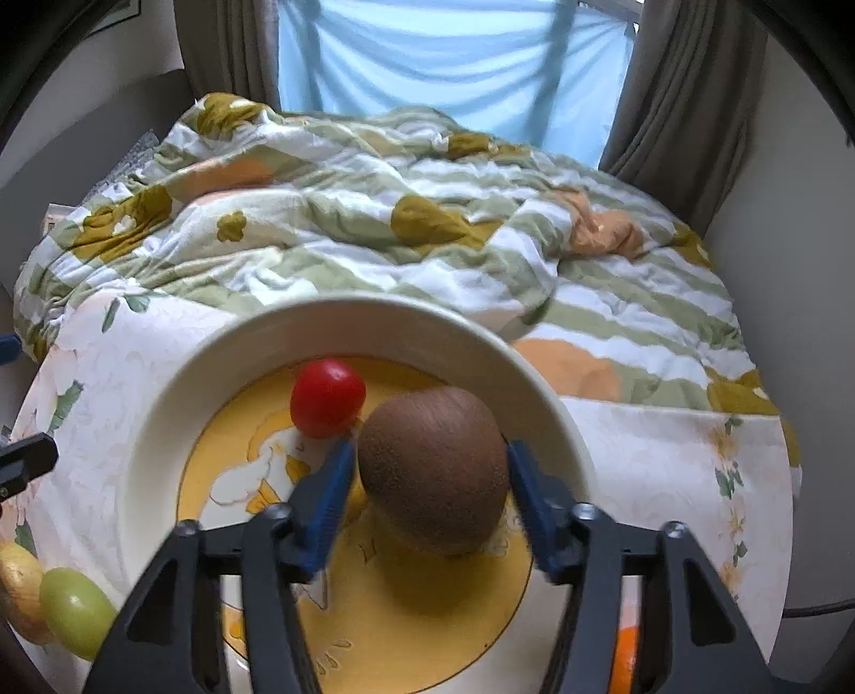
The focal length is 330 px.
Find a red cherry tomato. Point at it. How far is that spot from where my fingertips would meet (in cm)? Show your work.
Where the fingertips would meet: at (430, 455), depth ≈ 12.9 cm
Red cherry tomato: at (327, 397), depth ≈ 12.7 cm
Ahead = object depth - fingertip depth = 12.7 - 12.9 = -0.2 cm
Right of the fingertips ≈ -4.1 cm
Down from the fingertips ≈ -2.3 cm
Distance = sqrt(ahead^2 + right^2 + down^2) = sqrt((-0.2)^2 + (-4.1)^2 + (-2.3)^2) = 4.7 cm
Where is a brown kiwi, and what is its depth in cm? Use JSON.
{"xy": [435, 470], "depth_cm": 9.6}
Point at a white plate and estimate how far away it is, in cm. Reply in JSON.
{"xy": [161, 407], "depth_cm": 11.2}
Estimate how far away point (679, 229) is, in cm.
65.0
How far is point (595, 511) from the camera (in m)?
0.069
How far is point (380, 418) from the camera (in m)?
0.108
